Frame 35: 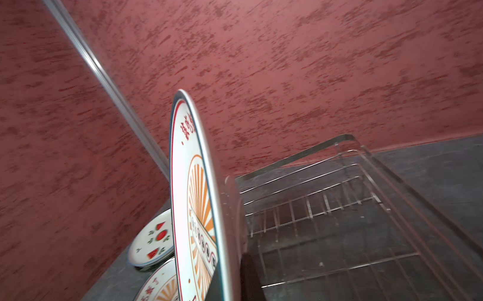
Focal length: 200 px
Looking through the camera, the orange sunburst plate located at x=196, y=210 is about 155 mm away.
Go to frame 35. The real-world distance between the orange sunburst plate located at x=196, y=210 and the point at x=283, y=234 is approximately 315 mm.
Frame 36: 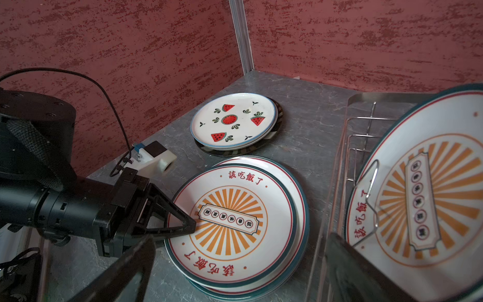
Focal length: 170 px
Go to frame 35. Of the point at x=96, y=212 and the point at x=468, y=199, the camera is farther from the point at x=96, y=212.
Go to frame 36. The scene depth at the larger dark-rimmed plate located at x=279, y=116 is 405 mm.
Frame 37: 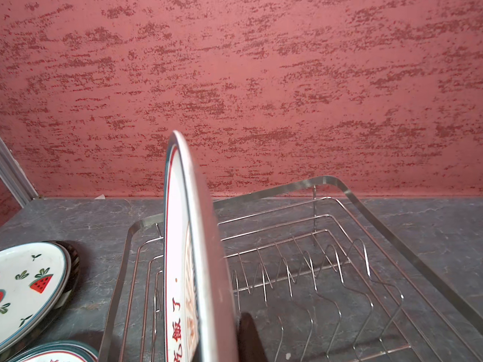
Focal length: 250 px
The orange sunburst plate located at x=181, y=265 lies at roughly 182 mm from the camera.
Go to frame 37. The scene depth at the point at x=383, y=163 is 487 mm.
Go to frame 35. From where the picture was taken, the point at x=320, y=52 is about 449 mm away.
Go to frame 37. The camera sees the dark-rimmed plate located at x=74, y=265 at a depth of 401 mm.
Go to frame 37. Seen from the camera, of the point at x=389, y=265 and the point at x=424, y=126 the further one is the point at x=424, y=126.
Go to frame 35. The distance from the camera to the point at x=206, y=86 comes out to 609 mm.
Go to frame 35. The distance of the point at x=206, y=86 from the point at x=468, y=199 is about 591 mm.
